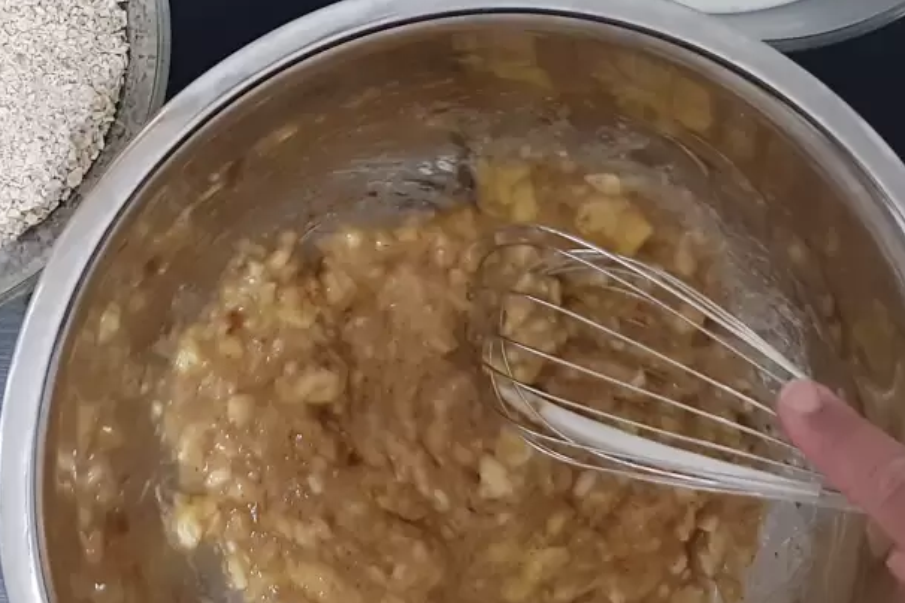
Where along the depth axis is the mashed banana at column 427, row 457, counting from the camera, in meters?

0.456

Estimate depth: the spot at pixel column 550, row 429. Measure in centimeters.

44.4

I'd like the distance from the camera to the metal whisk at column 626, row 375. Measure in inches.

18.0

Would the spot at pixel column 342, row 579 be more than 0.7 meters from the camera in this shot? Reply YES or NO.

NO

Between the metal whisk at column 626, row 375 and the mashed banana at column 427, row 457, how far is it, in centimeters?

5.2

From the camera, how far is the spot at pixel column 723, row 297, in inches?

18.1

